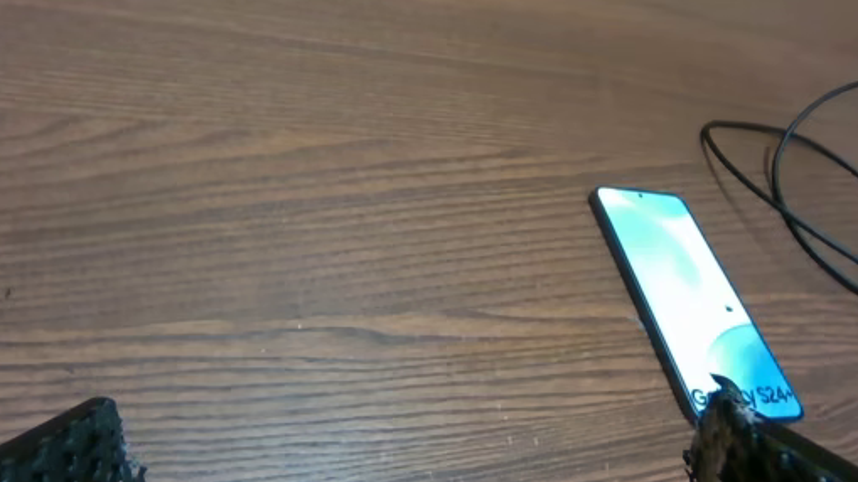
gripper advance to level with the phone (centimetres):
18.3
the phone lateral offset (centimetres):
right: 17.5
